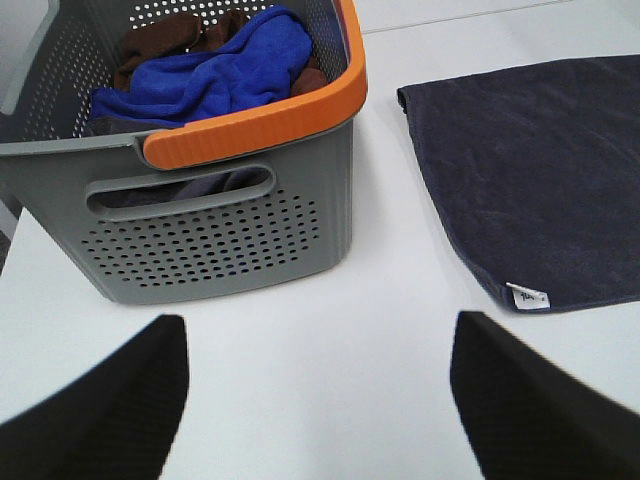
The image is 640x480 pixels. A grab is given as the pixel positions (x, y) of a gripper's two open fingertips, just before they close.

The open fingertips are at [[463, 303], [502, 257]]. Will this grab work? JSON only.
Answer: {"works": true}

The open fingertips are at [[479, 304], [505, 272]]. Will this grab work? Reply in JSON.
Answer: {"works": true}

